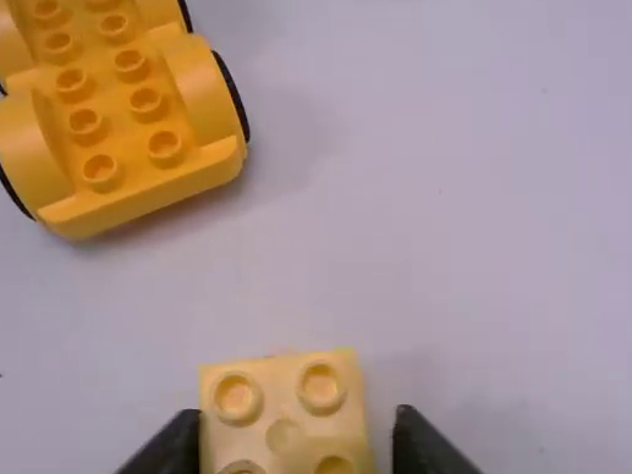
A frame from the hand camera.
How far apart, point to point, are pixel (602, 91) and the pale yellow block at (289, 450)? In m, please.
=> 0.14 m
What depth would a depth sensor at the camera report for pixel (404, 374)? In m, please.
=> 0.11 m
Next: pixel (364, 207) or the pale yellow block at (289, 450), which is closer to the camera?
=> The pale yellow block at (289, 450)
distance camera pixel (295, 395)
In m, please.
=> 0.09 m
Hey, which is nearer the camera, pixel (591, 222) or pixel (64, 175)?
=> Pixel (64, 175)
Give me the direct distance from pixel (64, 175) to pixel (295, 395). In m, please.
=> 0.07 m
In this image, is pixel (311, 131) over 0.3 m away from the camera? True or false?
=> False
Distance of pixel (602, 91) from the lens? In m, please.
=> 0.15 m
